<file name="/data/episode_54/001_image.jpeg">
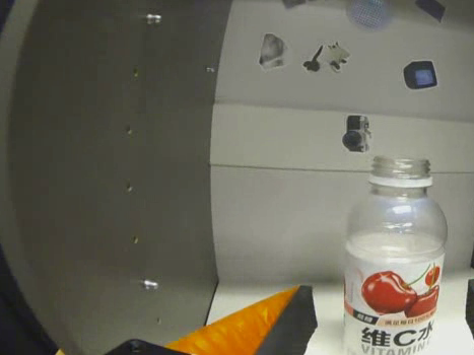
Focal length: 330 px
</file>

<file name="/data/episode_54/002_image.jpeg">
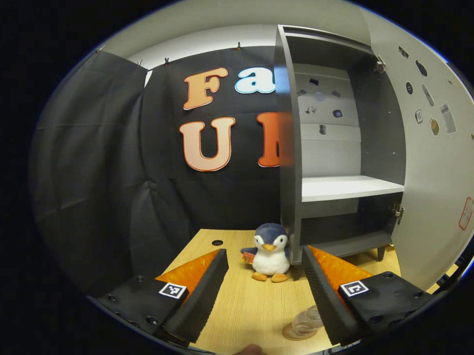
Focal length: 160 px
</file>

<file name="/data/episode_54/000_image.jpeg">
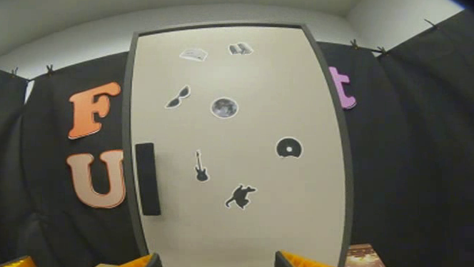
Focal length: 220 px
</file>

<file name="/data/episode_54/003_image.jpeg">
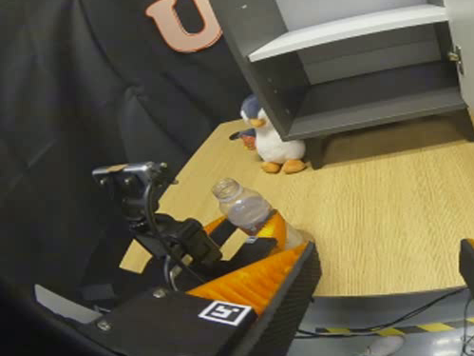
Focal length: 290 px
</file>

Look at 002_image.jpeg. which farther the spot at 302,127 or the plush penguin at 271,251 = spot at 302,127
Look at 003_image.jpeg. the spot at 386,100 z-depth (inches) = 22.5
